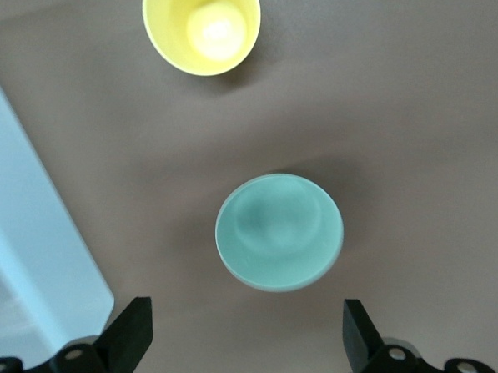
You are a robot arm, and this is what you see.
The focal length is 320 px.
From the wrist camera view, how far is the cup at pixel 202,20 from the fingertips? 0.243 m
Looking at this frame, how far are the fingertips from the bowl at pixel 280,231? 0.190 m
